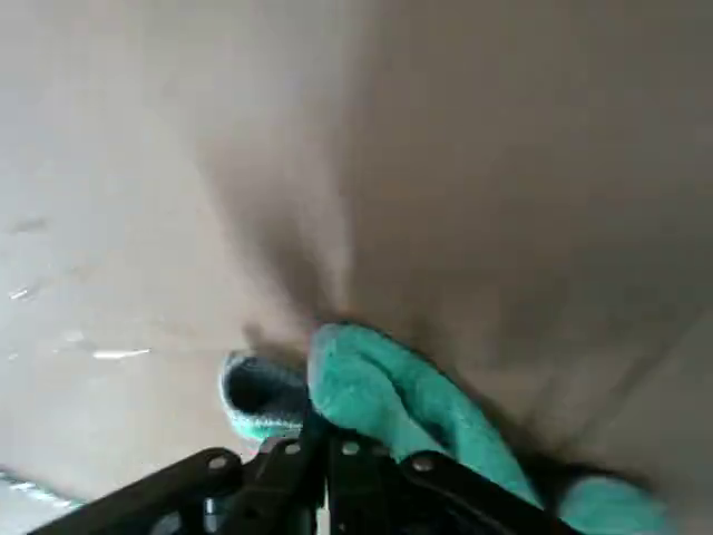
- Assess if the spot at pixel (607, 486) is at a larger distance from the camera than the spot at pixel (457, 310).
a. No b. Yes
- b.
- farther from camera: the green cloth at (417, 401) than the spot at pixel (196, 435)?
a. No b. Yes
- a.
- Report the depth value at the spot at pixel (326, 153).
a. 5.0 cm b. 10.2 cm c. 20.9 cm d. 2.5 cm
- b.
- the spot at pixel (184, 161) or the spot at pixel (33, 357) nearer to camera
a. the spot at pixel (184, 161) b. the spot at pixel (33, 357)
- a.
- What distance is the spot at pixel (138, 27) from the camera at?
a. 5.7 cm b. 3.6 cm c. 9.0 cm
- c.
